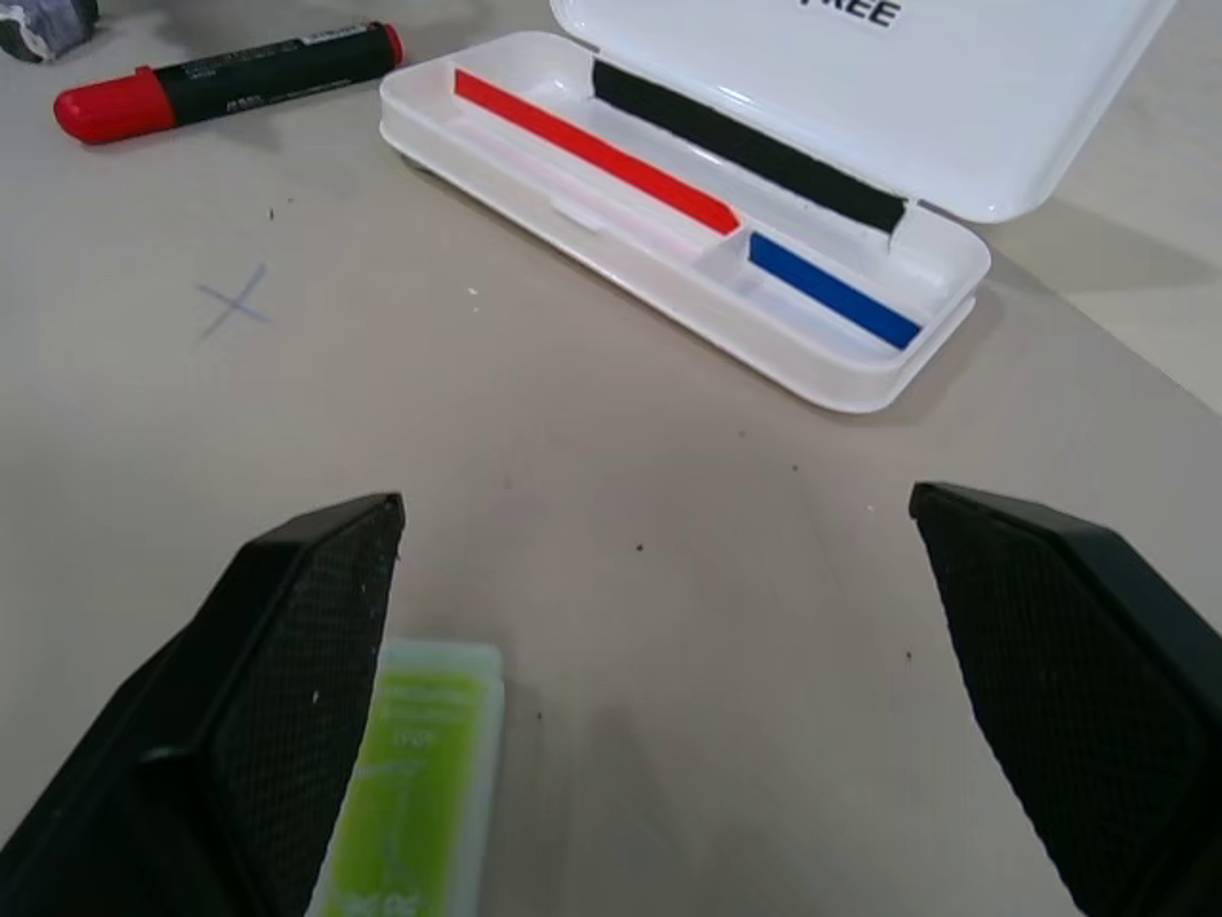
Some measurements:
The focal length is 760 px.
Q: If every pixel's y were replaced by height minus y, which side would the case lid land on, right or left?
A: right
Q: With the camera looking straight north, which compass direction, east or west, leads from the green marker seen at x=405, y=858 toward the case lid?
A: east
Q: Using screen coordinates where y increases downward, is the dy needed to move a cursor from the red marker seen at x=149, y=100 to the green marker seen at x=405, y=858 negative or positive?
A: positive
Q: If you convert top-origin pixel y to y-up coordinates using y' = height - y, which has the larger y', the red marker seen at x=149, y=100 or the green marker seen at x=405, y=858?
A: the red marker
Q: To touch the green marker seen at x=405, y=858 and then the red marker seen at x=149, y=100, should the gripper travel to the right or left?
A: left
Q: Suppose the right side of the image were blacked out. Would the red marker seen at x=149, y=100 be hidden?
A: no
